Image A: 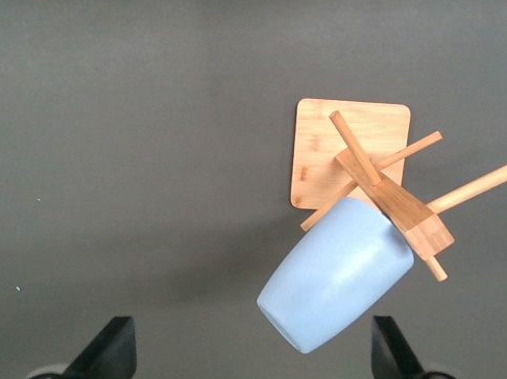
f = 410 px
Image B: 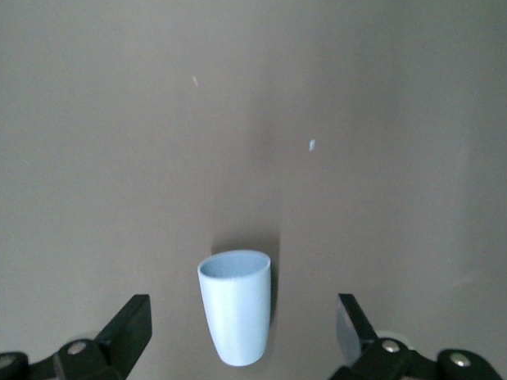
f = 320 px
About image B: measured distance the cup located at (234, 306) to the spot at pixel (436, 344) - 28.1 centimetres
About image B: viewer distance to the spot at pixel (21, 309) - 35.9 centimetres
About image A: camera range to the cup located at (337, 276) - 27.8 centimetres
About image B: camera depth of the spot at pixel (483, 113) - 39.2 centimetres
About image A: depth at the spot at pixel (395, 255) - 28.5 centimetres
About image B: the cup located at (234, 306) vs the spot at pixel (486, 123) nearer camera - the cup located at (234, 306)
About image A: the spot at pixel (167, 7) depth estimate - 56.1 centimetres
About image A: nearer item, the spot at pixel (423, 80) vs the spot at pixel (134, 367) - the spot at pixel (134, 367)
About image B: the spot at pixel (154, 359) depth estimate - 37.2 centimetres
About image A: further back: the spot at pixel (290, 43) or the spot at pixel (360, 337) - the spot at pixel (360, 337)
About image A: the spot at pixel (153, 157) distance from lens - 60.8 centimetres
